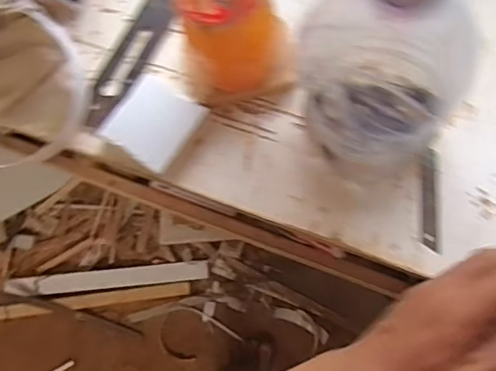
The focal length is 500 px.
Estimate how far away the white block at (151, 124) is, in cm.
50.4
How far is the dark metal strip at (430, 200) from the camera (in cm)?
47.1
